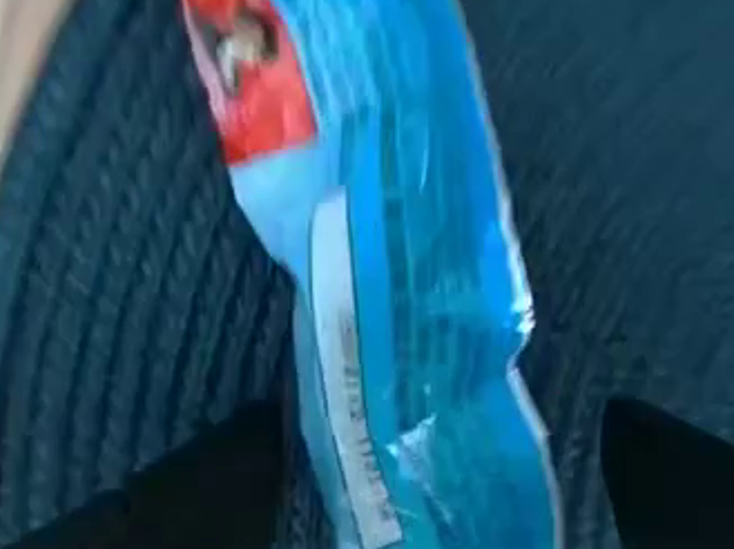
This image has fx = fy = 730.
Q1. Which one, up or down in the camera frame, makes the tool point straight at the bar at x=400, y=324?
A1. Up.

